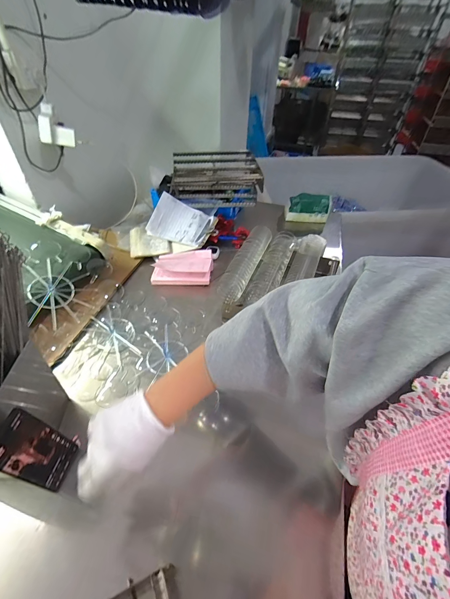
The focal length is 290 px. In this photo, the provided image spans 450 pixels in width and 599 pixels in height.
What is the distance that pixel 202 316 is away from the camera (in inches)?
31.60

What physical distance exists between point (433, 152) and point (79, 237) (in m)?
2.510

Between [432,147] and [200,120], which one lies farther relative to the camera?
[432,147]

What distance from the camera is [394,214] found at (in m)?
1.500

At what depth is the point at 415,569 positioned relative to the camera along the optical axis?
7.79 inches

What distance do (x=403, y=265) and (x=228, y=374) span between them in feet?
0.737

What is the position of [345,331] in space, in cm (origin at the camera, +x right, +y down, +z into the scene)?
(10.7, 2.8, 25.8)

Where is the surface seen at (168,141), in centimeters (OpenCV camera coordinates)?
(-28.1, -77.9, 144.4)

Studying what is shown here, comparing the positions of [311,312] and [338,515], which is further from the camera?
[338,515]

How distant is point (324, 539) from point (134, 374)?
0.494m

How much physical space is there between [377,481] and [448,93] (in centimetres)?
271.6

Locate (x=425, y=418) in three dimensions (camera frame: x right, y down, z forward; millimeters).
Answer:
(153, 91, 223)

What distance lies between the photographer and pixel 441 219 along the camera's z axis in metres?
1.535

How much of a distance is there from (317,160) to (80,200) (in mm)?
1621

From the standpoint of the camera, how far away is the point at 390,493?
0.816 ft

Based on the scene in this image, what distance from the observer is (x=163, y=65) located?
1.158 m

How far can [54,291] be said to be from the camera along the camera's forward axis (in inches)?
28.03

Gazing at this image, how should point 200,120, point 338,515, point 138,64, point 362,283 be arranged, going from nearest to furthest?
1. point 362,283
2. point 338,515
3. point 138,64
4. point 200,120

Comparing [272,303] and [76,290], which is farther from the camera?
[76,290]

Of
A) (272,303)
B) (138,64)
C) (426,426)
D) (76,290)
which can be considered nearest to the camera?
(426,426)

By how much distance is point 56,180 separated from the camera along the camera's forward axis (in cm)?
105.9

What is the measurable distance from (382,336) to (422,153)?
2.547 metres

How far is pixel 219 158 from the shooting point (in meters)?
1.111
